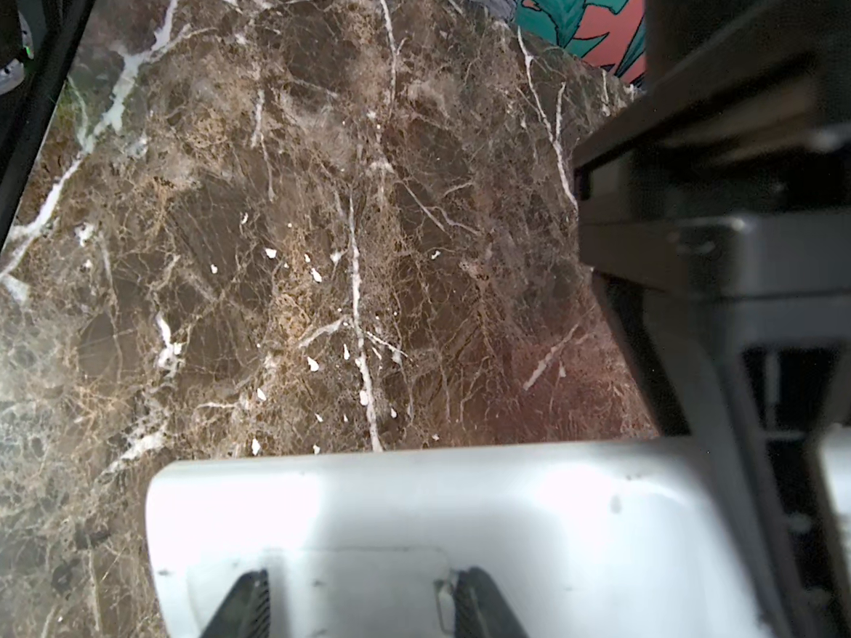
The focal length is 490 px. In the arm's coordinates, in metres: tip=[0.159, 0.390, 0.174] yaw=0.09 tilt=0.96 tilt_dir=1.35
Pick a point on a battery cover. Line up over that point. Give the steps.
Battery cover: at (356, 591)
Spot straight below the gripper: (338, 595)
Offset right in the picture: about 0.004 m
Offset up in the picture: about 0.001 m
Picture right, in the arm's axes = (cos(yaw), sin(yaw)) = (cos(0.09), sin(0.09)) = (0.996, 0.090)
Picture up, in the arm's axes = (-sin(yaw), cos(yaw)) = (-0.090, 0.996)
Move = offset right * picture right + offset up * picture up = 0.004 * (0.996, 0.090) + 0.001 * (-0.090, 0.996) = (0.004, 0.001) m
New position = tip + move = (0.159, 0.390) + (0.004, 0.001) = (0.163, 0.391) m
Length of the move = sqrt(0.004^2 + 0.001^2) = 0.004 m
Lined up already (within 0.02 m)? 0.004 < 0.02, so yes
